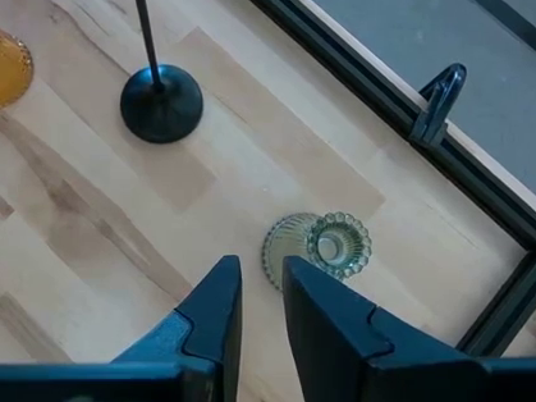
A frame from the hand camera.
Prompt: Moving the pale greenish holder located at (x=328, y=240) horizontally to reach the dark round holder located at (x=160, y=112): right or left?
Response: left

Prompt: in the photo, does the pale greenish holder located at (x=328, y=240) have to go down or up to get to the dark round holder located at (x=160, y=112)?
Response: up

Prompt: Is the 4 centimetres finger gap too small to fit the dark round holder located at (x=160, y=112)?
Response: Yes

